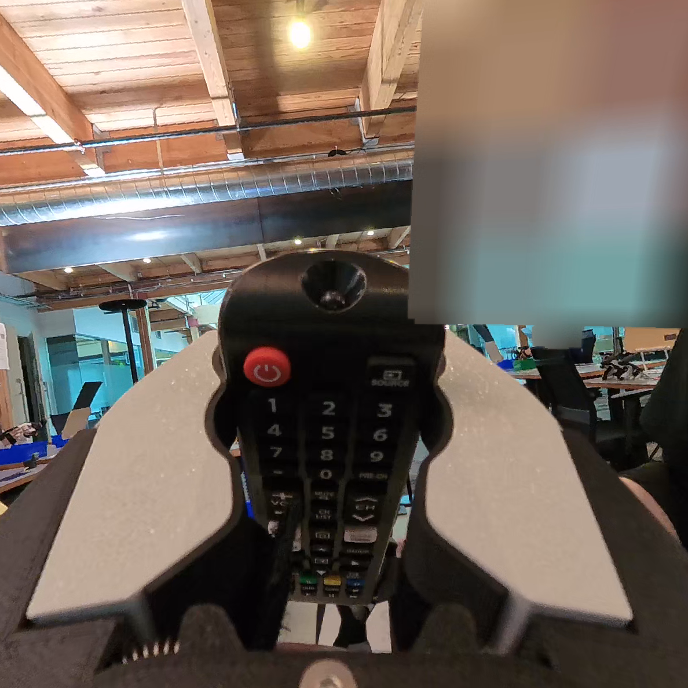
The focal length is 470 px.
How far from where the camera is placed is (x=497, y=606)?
6.2 cm

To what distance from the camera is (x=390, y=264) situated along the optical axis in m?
0.093

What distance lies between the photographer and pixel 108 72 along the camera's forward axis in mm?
3486

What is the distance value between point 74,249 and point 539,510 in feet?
17.064

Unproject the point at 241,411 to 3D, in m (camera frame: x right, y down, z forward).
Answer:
(-0.024, 0.016, 0.106)

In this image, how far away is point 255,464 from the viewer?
0.378 feet

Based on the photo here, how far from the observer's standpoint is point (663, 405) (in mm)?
456

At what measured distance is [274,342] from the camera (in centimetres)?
9.5

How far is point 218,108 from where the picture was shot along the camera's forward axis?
3.491m

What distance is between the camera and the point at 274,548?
0.336ft

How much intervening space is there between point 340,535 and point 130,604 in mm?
79

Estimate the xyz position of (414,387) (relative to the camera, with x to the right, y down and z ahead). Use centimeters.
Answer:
(1.5, 1.0, 10.1)

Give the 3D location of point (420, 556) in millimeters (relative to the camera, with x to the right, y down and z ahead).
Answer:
(12, 34, 72)

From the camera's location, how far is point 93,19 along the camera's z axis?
3014 millimetres
